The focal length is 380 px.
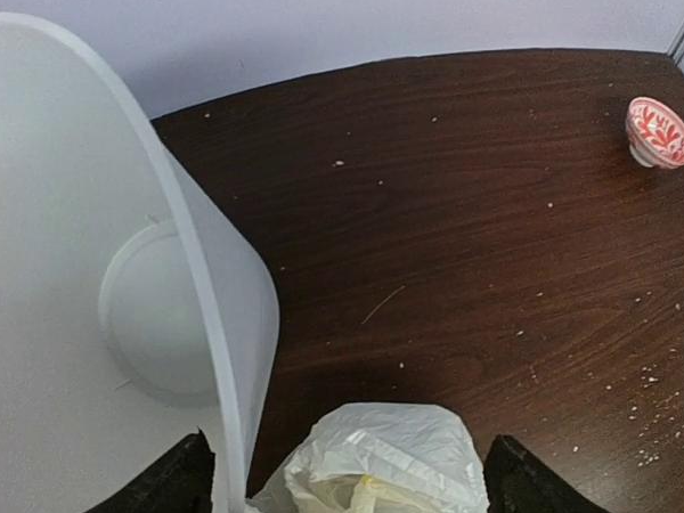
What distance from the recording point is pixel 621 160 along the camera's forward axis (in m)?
0.418

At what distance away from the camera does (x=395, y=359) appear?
0.342 metres

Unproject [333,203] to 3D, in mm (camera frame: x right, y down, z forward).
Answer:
(-9, -58, 416)

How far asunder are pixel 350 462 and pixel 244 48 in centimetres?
49.2

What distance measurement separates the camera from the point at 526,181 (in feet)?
1.350

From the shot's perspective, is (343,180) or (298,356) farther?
(343,180)

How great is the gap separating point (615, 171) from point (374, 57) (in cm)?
37.4

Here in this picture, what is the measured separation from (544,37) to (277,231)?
1.767 ft

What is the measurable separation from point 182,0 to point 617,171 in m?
0.593

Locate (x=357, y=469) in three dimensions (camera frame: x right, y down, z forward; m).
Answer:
(0.010, 0.142, 0.229)

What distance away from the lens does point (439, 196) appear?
410 mm

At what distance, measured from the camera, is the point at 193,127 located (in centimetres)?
48.8

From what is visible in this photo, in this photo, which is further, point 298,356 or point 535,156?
point 535,156

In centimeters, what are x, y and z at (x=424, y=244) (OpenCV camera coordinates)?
(8.5, -1.2, 38.8)

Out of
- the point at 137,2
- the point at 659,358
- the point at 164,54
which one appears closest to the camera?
the point at 659,358

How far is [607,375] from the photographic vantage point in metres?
0.313

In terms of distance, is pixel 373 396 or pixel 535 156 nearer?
pixel 373 396

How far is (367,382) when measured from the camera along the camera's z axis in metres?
0.336

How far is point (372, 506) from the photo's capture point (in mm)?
215

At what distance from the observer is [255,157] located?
45.2 cm

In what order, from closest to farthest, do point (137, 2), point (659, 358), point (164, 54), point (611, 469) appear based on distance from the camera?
point (611, 469)
point (659, 358)
point (137, 2)
point (164, 54)

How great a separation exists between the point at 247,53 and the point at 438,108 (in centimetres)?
26.6

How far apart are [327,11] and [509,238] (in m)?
0.363
